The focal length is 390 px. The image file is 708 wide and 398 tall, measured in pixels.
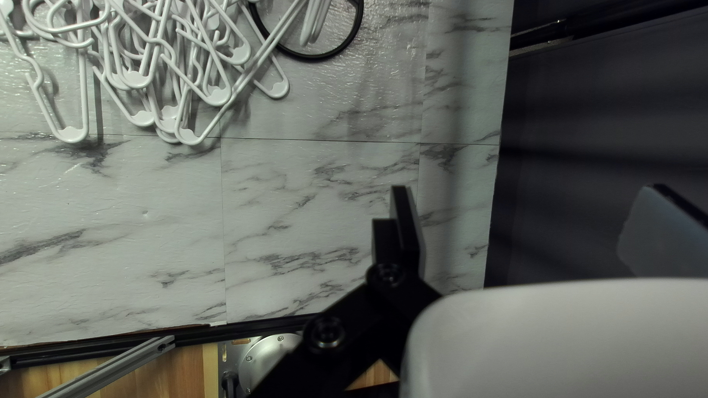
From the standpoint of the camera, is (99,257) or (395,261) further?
(99,257)

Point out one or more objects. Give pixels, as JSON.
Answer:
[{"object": "heaped hangers", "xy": [72, 134]}]

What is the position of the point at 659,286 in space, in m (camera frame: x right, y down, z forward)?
(0.059, 0.016, 0.076)

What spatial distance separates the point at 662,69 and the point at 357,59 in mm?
428

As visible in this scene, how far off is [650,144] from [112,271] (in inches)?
30.59

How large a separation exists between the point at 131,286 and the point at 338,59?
43.5cm

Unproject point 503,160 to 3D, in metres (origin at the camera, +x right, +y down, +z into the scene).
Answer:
(0.319, -0.093, 0.847)

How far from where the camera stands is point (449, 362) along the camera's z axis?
6.5 cm

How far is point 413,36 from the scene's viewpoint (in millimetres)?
606

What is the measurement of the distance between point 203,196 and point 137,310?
0.18m

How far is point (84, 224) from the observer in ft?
1.66

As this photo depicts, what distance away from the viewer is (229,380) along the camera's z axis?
612mm

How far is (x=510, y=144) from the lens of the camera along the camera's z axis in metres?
0.82

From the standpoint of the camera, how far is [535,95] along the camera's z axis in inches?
29.64

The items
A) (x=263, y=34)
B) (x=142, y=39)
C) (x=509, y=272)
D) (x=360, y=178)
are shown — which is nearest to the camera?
(x=142, y=39)

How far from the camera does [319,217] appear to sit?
0.61 meters

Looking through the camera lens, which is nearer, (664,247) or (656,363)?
(656,363)

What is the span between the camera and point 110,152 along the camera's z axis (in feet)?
1.64
